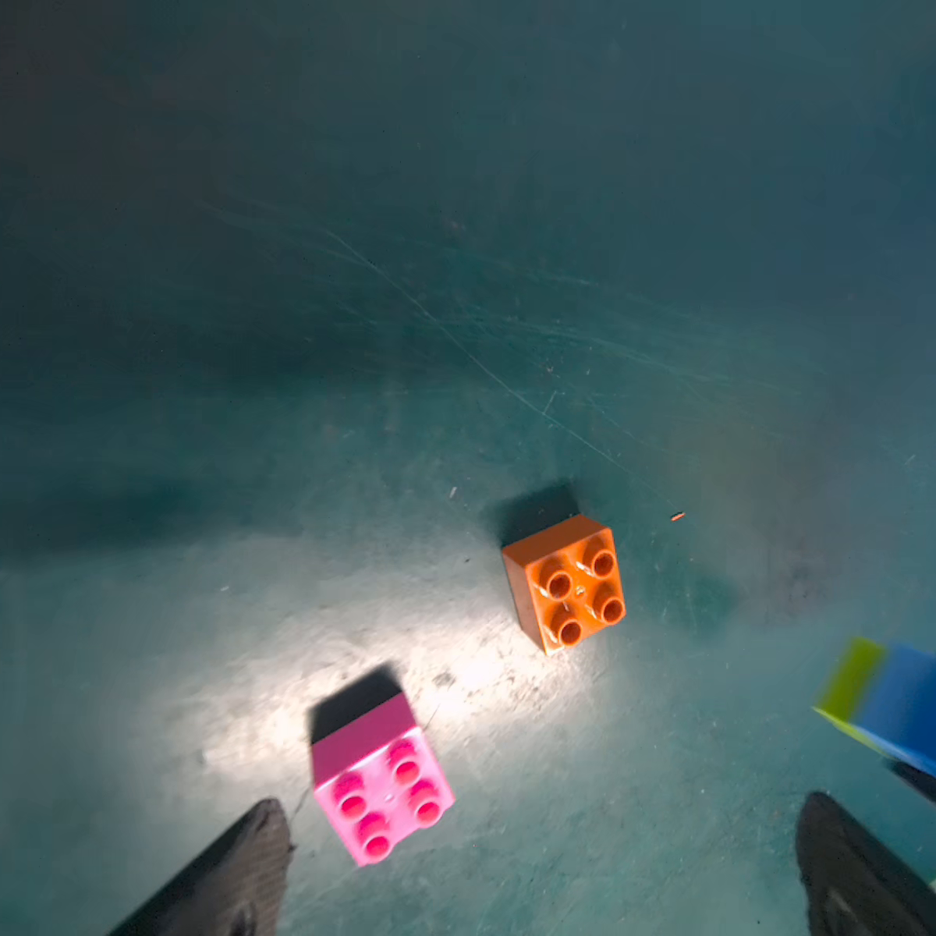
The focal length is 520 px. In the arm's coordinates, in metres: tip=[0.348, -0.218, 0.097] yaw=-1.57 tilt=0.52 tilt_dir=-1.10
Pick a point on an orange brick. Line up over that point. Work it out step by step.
Orange brick: pixel (559, 563)
Where the gripper would land: (430, 606)
Gap right in the picture: about 0.036 m
Gap up in the picture: about 0.013 m
Picture right, in the arm's axes = (cos(yaw), sin(yaw)) = (cos(-1.57), sin(-1.57)) = (0.001, -1.000)
Picture up, in the arm's axes = (-sin(yaw), cos(yaw)) = (1.000, 0.001)
Move = gap right * picture right + gap up * picture up = 0.036 * (0.001, -1.000) + 0.013 * (1.000, 0.001) = (0.013, -0.036) m
New position = tip + move = (0.348, -0.218) + (0.013, -0.036) = (0.361, -0.254) m
Length of the move = sqrt(0.013^2 + (-0.036)^2) = 0.038 m
Lined up before moving (within 0.02 m)? 0.038 >= 0.02, so no
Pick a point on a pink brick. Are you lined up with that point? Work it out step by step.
Pink brick: pixel (382, 791)
Where the gripper would land: (430, 606)
Gap right in the picture: about -0.020 m
Gap up in the picture: about -0.042 m
Picture right, in the arm's axes = (cos(yaw), sin(yaw)) = (cos(-1.57), sin(-1.57)) = (0.001, -1.000)
Picture up, in the arm's axes = (-sin(yaw), cos(yaw)) = (1.000, 0.001)
Move = gap right * picture right + gap up * picture up = -0.020 * (0.001, -1.000) + (-0.042) * (1.000, 0.001) = (-0.042, 0.020) m
New position = tip + move = (0.348, -0.218) + (-0.042, 0.020) = (0.306, -0.198) m
Length of the move = sqrt((-0.042)^2 + 0.020^2) = 0.047 m
Lined up (within 0.02 m)? 0.047 >= 0.02, so no
